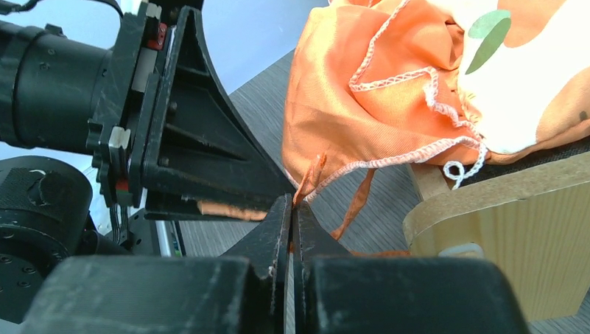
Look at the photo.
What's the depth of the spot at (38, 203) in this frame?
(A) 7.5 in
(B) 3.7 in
A
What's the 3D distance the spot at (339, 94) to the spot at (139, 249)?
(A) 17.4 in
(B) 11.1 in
B
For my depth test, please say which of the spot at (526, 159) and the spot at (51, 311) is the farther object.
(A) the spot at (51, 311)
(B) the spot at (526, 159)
B
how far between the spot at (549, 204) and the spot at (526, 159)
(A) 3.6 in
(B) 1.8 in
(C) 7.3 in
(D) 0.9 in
D
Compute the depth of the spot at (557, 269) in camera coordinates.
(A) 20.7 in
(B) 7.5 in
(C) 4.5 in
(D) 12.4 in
C
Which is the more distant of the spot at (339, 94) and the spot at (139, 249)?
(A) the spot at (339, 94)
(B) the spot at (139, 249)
B
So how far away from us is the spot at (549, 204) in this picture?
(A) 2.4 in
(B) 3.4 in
B
